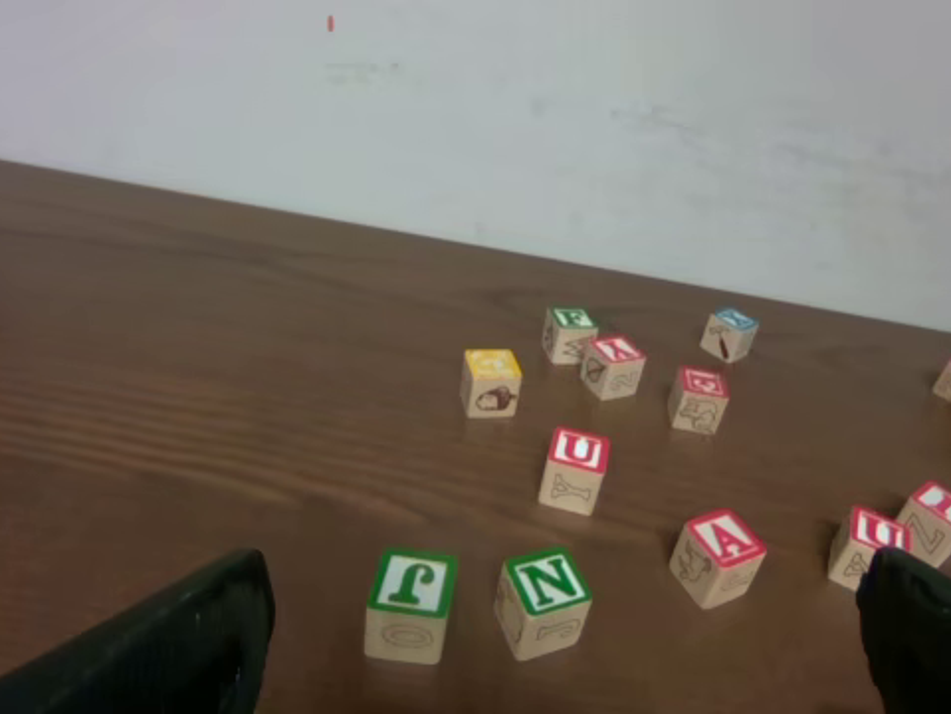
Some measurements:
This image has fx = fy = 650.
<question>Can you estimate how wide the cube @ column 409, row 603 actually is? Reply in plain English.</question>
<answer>It's about 3.0 cm across.</answer>
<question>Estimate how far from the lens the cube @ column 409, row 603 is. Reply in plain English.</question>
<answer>24.0 cm, roughly.</answer>
